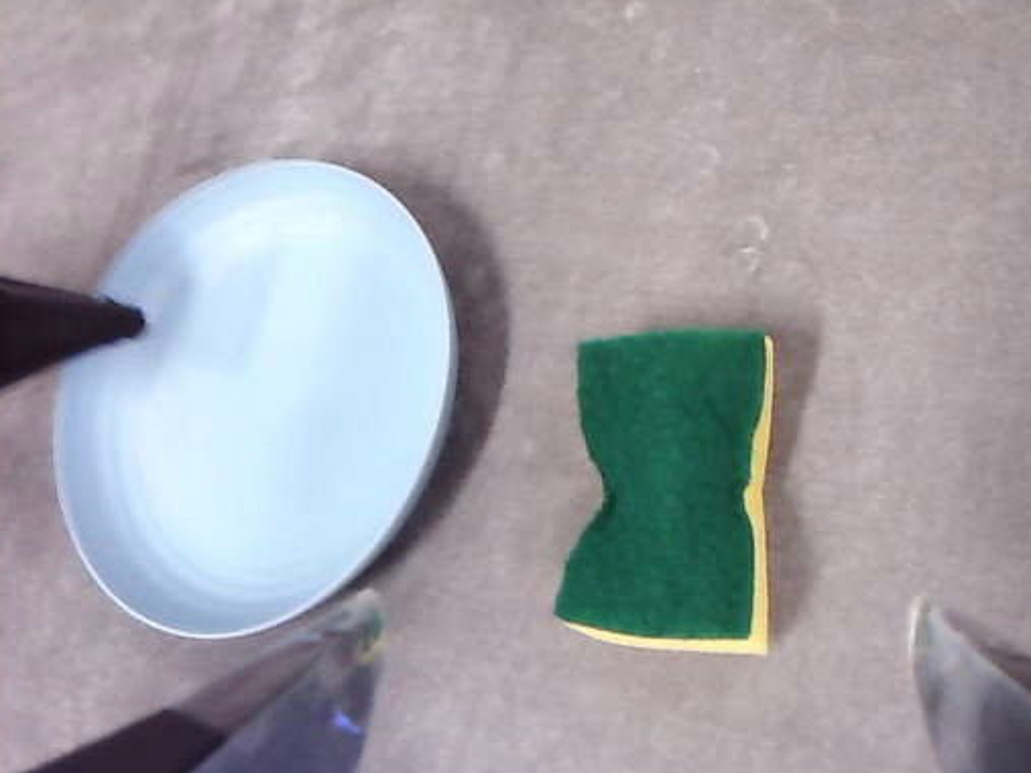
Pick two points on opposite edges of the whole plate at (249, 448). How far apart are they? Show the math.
Actual size: about 20.3 cm
Opposite edges: (159, 625), (354, 173)
Apparent size = sqrt((354 - 159)^2 + (625 - 173)^2) = 492 px
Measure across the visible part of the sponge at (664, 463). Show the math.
Actual size: about 10.1 cm
Opposite edges: (660, 648), (668, 333)
Apparent size = sqrt((668 - 660)^2 + (648 - 333)^2) = 315 px
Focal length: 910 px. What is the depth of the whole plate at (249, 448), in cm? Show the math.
Depth = focal length * actual size / apparent size = 910 * 20.3 / 492 = 37.5 cm
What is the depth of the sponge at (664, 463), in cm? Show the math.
Depth = focal length * actual size / apparent size = 910 * 10.1 / 315 = 29.2 cm
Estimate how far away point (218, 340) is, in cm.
42.0
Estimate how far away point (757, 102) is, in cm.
35.2
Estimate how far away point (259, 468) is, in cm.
39.3
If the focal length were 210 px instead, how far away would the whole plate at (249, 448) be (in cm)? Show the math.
Depth = focal length * actual size / apparent size = 210 * 20.3 / 492 = 8.7 cm
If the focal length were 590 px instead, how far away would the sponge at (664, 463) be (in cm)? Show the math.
Depth = focal length * actual size / apparent size = 590 * 10.1 / 315 = 18.9 cm
